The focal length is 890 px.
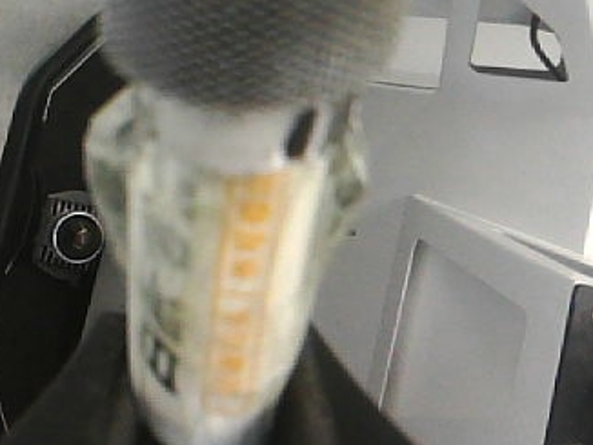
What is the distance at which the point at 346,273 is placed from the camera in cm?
59.0

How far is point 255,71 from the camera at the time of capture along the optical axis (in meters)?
0.072

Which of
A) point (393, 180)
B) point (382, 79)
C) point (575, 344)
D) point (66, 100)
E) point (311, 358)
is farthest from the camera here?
point (66, 100)

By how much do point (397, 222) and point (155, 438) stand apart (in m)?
0.469

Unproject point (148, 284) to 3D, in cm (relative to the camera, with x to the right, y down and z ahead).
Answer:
(-1.5, 0.6, 9.1)

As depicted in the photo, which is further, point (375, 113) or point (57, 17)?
point (57, 17)

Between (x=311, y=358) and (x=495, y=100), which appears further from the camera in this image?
(x=495, y=100)

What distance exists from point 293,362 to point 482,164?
1.435ft

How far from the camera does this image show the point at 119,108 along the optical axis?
0.276 feet

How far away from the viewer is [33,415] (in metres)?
0.092

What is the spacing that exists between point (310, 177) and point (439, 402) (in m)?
0.440

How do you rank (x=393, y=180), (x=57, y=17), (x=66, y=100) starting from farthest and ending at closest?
(x=57, y=17) → (x=66, y=100) → (x=393, y=180)

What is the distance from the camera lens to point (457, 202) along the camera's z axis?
53.3 centimetres

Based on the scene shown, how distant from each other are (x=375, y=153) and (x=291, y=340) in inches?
19.76

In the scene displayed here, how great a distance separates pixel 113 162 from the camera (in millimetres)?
87

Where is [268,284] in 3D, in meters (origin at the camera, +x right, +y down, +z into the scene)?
(-0.003, 0.006, 0.088)

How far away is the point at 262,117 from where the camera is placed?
0.244ft

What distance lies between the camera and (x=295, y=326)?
0.097m

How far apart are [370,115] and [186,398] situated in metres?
0.520

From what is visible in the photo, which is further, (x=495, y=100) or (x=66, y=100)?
(x=66, y=100)

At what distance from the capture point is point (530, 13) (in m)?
0.498

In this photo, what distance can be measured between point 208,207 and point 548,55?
44.6 cm

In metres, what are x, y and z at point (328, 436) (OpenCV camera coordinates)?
(0.003, 0.021, 0.091)
